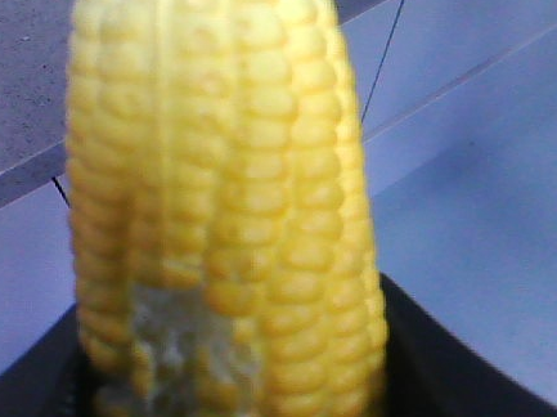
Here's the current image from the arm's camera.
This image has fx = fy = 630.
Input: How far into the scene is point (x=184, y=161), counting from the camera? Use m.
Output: It's roughly 0.081 metres from the lens.
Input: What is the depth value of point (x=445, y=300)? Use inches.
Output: Estimated at 54.0 inches.
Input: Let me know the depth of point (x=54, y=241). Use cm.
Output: Approximately 63.8 centimetres.
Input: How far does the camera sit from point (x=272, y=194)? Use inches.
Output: Point (x=272, y=194) sits about 3.3 inches away.
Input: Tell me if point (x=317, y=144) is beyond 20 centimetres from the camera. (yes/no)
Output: no
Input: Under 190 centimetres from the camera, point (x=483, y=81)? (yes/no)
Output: yes
